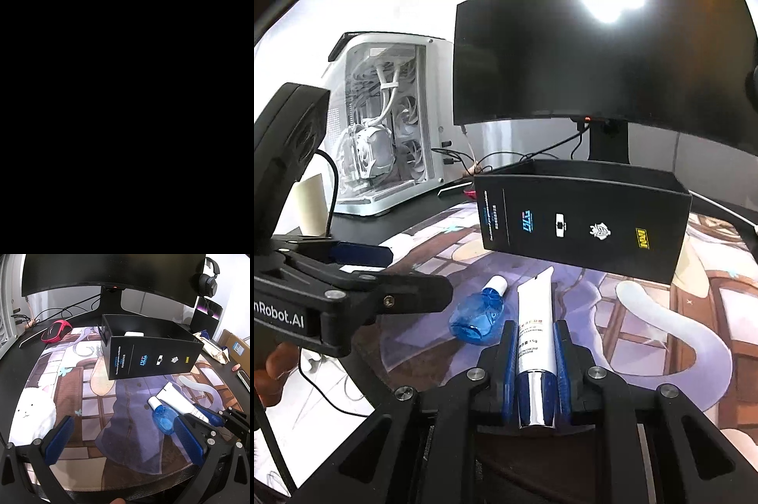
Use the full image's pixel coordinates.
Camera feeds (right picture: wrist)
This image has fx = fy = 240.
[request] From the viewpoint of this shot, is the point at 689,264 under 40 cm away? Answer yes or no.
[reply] Yes.
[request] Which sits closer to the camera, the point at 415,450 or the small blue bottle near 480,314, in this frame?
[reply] The point at 415,450.
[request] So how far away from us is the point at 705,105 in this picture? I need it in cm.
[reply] 20.5 cm.
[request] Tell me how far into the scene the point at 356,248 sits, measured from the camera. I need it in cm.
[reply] 17.1 cm.
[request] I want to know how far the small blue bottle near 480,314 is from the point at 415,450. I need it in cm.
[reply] 9.5 cm.
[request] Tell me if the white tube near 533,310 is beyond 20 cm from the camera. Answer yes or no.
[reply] No.
